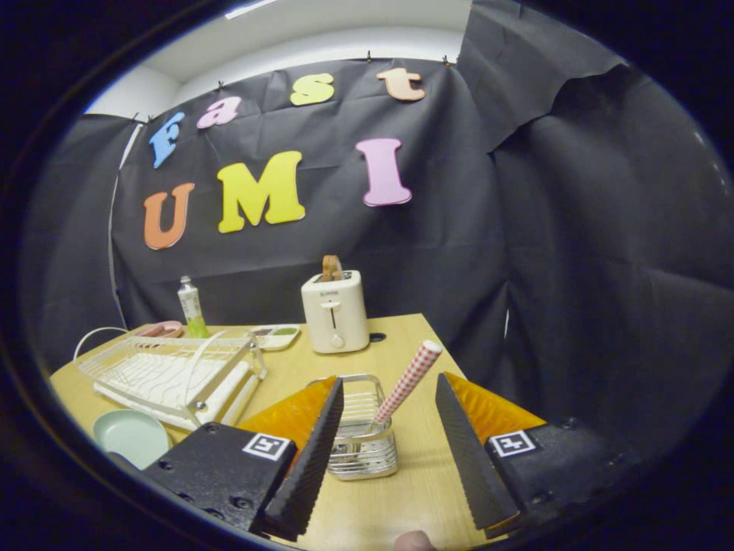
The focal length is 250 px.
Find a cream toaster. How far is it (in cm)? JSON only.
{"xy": [333, 304], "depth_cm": 45.6}
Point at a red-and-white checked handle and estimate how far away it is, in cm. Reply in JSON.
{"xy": [398, 395], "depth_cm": 14.6}
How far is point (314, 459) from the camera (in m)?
0.066
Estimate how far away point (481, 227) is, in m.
0.836
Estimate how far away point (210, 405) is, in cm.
23.8
